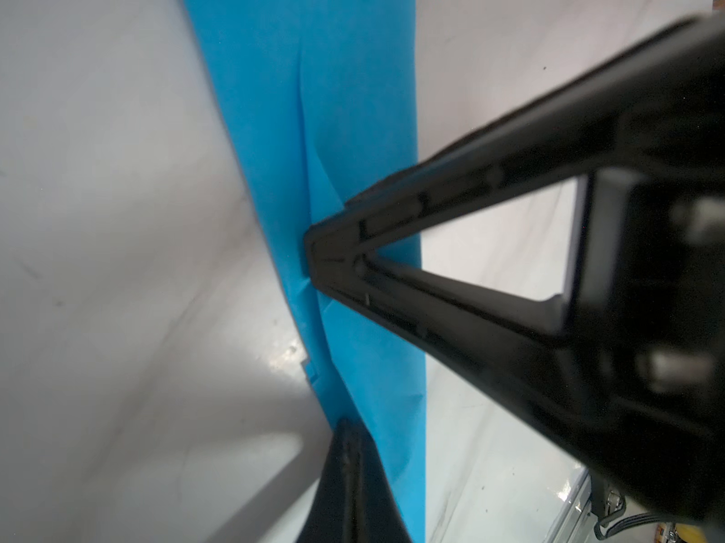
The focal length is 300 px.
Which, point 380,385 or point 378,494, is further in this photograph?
point 380,385

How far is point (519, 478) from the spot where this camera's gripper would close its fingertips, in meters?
0.147

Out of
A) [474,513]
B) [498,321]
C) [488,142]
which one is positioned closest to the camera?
[488,142]

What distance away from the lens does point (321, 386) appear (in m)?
0.091

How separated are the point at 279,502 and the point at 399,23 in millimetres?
134

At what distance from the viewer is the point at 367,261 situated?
77mm

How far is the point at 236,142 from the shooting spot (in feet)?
0.216

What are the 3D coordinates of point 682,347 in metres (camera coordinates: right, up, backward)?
(0.046, -0.010, -0.045)

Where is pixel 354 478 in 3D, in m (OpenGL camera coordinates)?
(-0.002, -0.044, -0.070)

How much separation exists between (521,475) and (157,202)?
225 mm

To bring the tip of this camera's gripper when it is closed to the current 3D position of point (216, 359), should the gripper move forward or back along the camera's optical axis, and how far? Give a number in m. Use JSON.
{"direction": "back", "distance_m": 0.023}

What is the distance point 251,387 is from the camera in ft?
0.256

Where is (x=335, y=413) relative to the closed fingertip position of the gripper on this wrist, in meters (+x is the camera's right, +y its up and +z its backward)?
(-0.004, 0.008, 0.000)

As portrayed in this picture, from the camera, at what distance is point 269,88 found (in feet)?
0.224

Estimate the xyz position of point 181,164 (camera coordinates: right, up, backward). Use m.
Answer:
(-0.037, 0.020, -0.060)

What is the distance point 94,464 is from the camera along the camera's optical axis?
0.060m

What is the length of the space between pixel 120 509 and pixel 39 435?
23 mm

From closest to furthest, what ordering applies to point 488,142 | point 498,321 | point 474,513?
point 488,142, point 498,321, point 474,513

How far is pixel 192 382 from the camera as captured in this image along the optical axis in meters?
0.069

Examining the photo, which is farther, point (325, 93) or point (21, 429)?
point (325, 93)

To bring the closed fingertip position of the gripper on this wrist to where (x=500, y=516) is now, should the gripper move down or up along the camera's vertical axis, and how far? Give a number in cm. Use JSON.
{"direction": "down", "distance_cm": 8.0}

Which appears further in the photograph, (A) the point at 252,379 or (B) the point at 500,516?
(B) the point at 500,516

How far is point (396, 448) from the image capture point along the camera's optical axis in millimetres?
111

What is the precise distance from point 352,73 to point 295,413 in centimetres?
9.0

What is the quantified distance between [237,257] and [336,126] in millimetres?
42

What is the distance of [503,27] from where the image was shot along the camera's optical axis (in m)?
0.120

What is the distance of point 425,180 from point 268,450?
77mm
